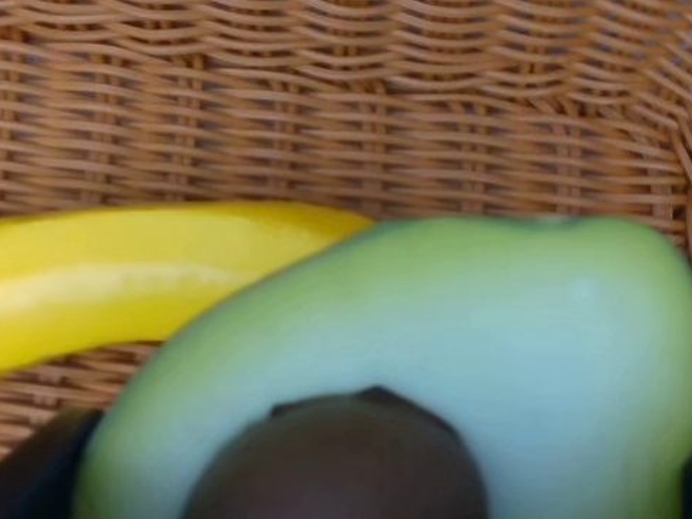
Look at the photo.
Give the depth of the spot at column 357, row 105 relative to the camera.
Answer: Approx. 22.5 cm
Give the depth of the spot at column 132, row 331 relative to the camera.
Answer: Approx. 18.2 cm
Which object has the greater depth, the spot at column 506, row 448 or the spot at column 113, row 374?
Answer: The spot at column 113, row 374
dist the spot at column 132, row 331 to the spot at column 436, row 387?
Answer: Approx. 10.2 cm
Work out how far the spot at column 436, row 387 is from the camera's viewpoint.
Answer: Approx. 9.6 cm
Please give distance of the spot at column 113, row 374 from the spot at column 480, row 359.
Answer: Approx. 14.1 cm
